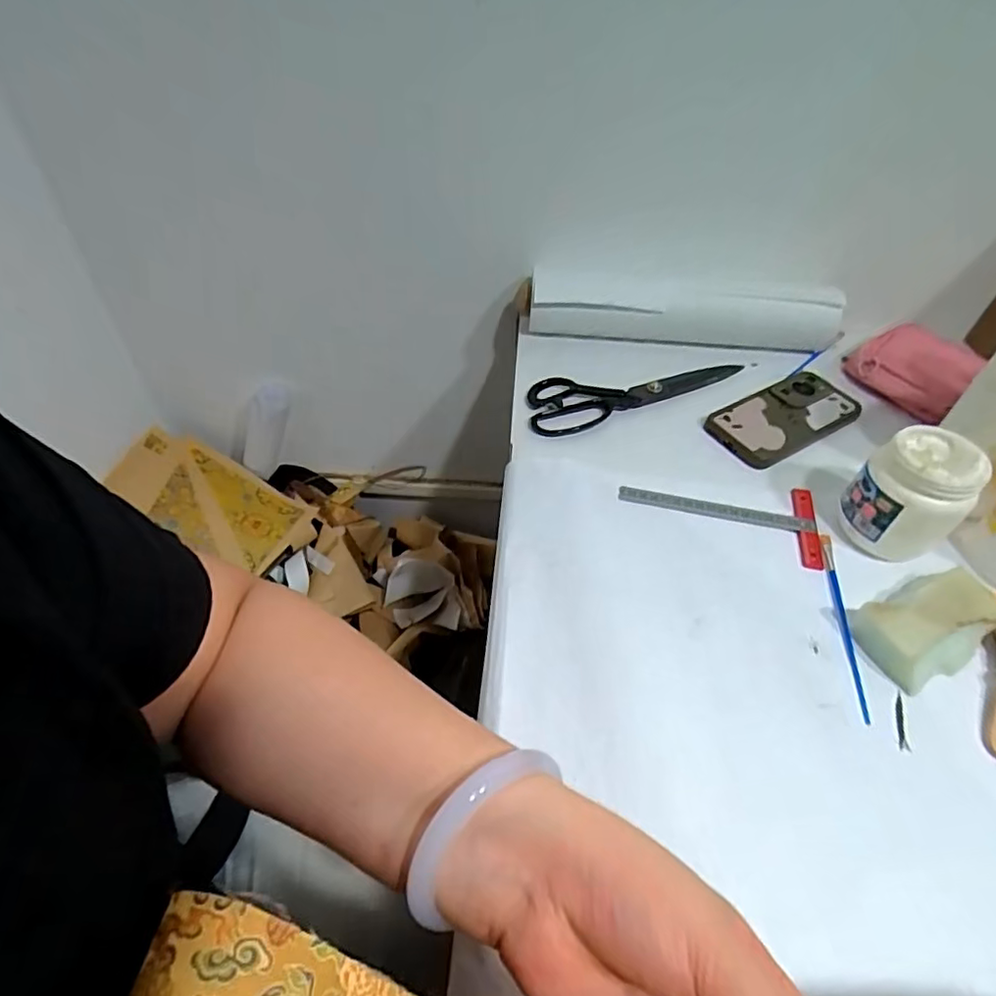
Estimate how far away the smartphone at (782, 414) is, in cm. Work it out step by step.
Opposite edges: (724, 448), (841, 391)
True size across the view ≈ 13.4 cm
Size in pixels = sqrt((841 - 724)^2 + (448 - 391)^2) = 130 px
Focal length ≈ 590 px
Depth = focal length * true size / size in pixels = 590 * 13.4 / 130 = 60.8 cm
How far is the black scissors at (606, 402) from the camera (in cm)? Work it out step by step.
Opposite edges: (530, 387), (741, 371)
True size across the view ≈ 22.8 cm
Size in pixels = sqrt((741 - 530)^2 + (387 - 371)^2) = 212 px
Depth = focal length * true size / size in pixels = 590 * 22.8 / 212 = 63.5 cm
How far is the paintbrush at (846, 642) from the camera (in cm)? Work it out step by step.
Opposite edges: (822, 534), (865, 725)
True size across the view ≈ 15.0 cm
Size in pixels = sqrt((865 - 822)^2 + (725 - 534)^2) = 196 px
Depth = focal length * true size / size in pixels = 590 * 15.0 / 196 = 45.2 cm
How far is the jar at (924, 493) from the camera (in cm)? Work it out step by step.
Opposite edges: (855, 547), (965, 438)
True size across the view ≈ 12.5 cm
Size in pixels = sqrt((965 - 855)^2 + (547 - 438)^2) = 155 px
Depth = focal length * true size / size in pixels = 590 * 12.5 / 155 = 47.6 cm
